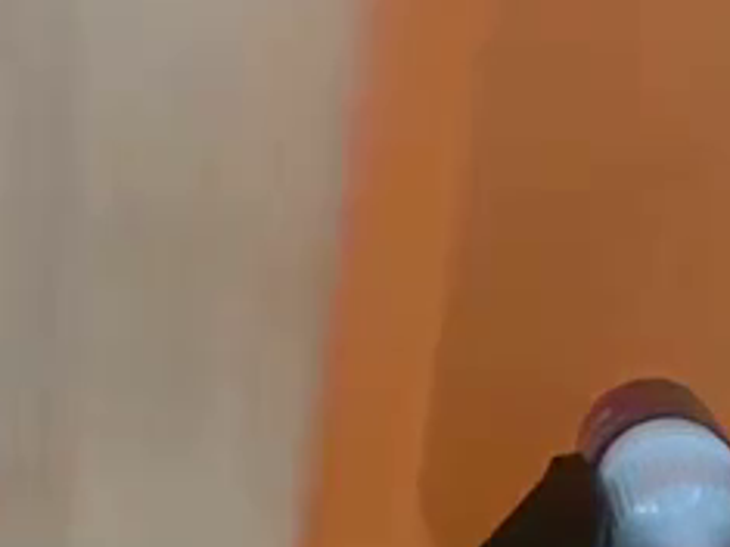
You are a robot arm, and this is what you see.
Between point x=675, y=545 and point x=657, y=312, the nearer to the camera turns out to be point x=675, y=545.
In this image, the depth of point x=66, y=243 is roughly 166 mm.
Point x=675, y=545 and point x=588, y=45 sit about 89 mm from each other.
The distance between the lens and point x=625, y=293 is 156 mm.
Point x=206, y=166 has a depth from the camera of 162 mm.
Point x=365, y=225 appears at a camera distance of 160 mm.
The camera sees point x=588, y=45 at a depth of 153 mm.
